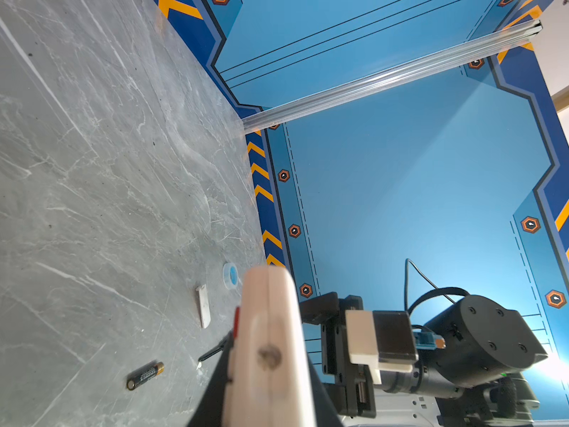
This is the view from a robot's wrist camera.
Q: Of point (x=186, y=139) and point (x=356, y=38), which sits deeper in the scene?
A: Point (x=356, y=38) is farther.
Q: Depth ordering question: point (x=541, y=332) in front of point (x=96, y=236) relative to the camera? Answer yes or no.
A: no
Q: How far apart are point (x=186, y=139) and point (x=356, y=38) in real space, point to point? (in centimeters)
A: They're about 54.8 cm apart.
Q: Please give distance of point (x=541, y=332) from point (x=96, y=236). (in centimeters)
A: About 107.3 cm.
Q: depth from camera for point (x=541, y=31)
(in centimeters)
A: The depth is 77.5 cm.
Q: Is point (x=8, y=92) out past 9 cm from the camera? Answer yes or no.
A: yes
